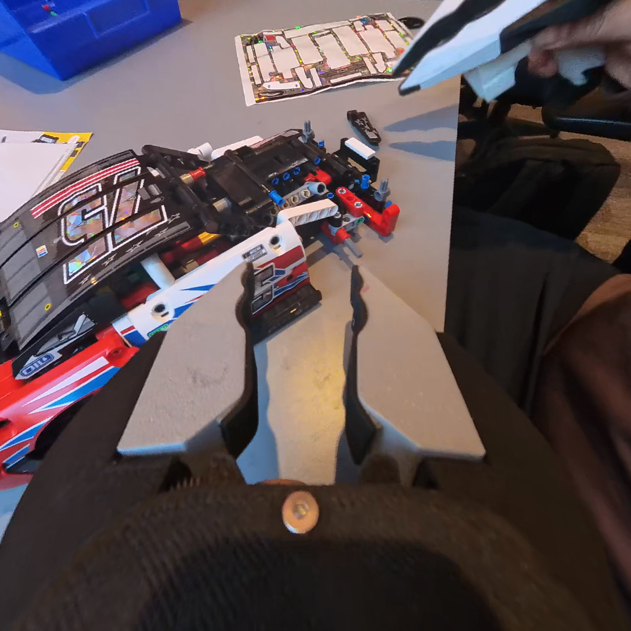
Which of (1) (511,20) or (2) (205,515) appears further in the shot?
(1) (511,20)

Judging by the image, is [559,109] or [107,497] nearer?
[107,497]

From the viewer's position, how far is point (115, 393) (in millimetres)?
73

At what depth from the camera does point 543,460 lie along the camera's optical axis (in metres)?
0.065

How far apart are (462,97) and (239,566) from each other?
1.159 m

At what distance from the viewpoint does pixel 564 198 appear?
0.636 meters

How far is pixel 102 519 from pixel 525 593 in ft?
0.212

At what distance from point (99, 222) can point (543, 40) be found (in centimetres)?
28.8

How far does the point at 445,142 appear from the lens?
0.259m

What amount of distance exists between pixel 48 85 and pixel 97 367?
401mm

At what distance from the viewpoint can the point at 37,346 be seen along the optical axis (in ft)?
0.389

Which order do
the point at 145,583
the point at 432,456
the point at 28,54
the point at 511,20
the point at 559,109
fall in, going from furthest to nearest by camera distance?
the point at 28,54
the point at 559,109
the point at 511,20
the point at 432,456
the point at 145,583

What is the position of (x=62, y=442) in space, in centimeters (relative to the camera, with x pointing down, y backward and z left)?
(2.6, -6.3, 5.2)

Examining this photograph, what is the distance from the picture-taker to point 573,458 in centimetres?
19.1

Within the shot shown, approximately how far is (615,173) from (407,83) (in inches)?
25.17

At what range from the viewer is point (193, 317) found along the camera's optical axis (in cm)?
9.7

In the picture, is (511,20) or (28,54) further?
(28,54)

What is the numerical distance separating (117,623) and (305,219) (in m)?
0.164

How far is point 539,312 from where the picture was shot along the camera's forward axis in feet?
0.925

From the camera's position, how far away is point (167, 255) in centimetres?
15.0

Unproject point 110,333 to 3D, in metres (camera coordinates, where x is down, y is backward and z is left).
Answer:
(0.007, -0.135, 0.092)

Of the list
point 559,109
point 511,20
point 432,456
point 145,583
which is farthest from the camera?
point 559,109

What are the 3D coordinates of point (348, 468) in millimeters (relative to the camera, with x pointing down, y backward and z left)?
(72, -154, -14)
